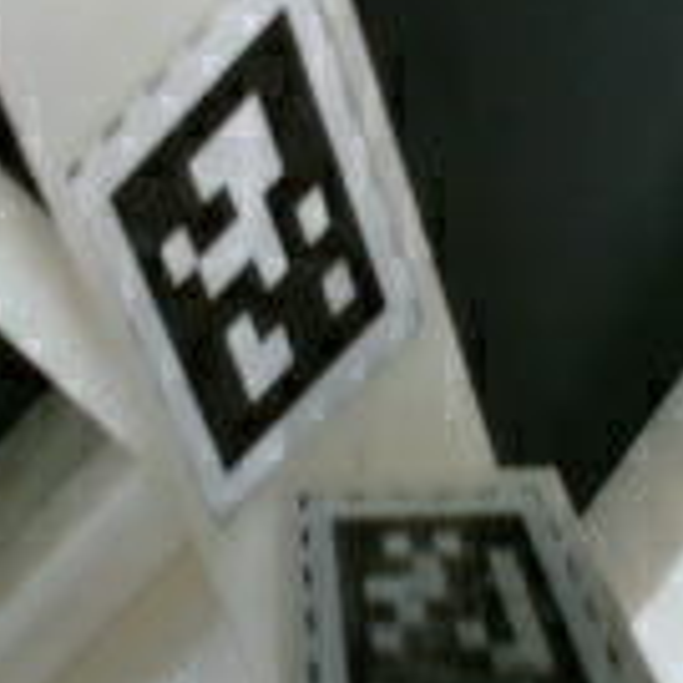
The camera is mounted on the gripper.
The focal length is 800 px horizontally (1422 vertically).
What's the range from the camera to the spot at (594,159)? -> 18.7 cm.
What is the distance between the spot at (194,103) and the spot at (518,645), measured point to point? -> 4.0 cm.
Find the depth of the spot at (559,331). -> 19.5 cm.
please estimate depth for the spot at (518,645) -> 6.4 cm.
